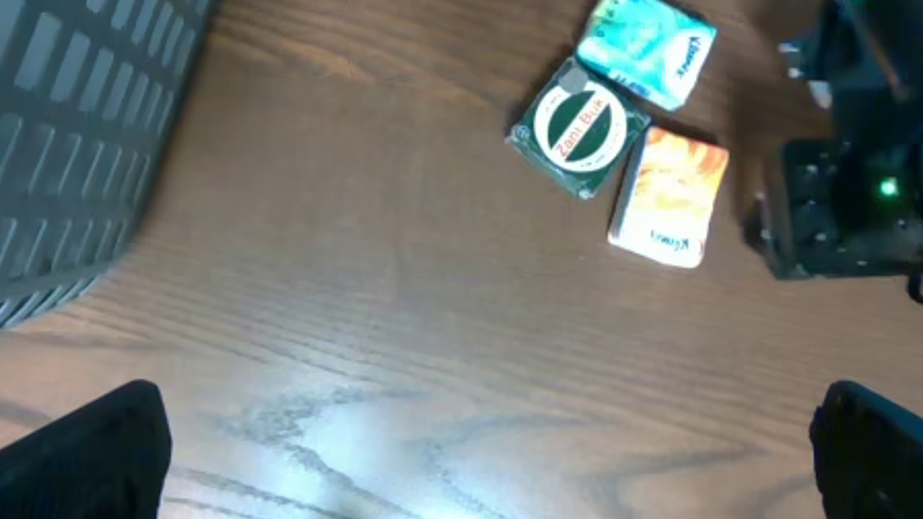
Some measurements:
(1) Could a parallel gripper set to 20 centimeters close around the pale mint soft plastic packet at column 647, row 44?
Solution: Yes.
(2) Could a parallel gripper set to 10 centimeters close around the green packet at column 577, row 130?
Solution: Yes.
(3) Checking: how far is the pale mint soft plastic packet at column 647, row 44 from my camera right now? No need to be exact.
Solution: 40 centimeters.
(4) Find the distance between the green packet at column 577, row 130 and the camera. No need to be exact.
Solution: 40 centimeters.
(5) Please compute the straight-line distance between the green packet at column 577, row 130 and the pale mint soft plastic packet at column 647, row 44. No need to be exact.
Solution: 7 centimeters.
